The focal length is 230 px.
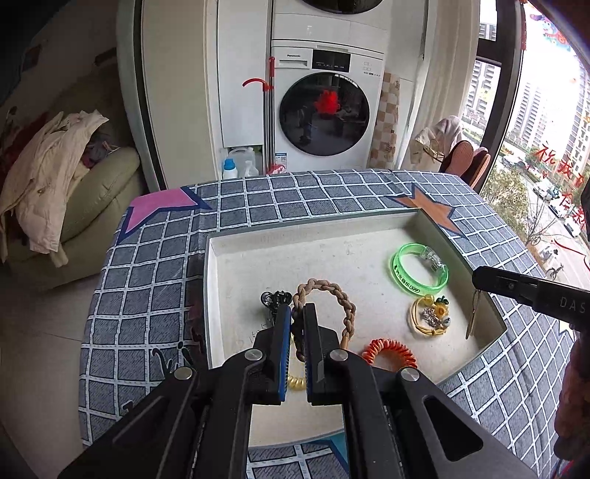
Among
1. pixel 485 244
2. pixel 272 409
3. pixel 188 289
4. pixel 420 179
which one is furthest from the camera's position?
pixel 420 179

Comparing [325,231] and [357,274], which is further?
[325,231]

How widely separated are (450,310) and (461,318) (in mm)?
19

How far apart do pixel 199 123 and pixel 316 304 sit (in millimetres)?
869

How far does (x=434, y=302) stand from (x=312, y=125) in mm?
1121

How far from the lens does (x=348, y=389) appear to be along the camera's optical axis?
62mm

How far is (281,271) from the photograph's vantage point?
0.246 meters

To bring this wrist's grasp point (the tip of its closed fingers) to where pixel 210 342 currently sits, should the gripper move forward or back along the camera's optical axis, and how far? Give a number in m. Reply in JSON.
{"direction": "forward", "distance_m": 0.030}

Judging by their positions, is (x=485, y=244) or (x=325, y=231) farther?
(x=485, y=244)

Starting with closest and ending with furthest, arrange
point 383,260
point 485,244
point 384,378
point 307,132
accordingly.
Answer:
point 384,378 → point 383,260 → point 485,244 → point 307,132

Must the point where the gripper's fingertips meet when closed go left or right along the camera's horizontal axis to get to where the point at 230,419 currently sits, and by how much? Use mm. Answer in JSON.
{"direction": "left", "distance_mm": 18}

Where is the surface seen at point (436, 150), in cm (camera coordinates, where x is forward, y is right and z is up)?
(83.6, 64.1, 47.3)

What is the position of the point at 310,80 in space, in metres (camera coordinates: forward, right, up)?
(0.884, 0.062, 0.844)

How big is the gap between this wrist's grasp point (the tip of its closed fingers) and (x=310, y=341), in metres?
0.043

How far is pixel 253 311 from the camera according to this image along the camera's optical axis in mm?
212

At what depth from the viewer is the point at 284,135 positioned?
1095 millimetres

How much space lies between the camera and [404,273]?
234mm

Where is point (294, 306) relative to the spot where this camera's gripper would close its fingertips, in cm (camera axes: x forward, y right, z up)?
(0.2, -0.1, 0.3)

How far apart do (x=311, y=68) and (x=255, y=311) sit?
1.142 m

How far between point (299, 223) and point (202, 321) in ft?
0.490

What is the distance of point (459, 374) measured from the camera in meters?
0.164

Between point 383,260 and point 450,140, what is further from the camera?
point 450,140

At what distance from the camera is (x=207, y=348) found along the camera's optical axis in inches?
6.03

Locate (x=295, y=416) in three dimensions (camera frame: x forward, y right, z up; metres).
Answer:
(0.147, -0.002, -0.131)

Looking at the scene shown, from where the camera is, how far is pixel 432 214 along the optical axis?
0.345 m

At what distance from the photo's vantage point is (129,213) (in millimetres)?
311

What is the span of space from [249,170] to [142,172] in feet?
1.873
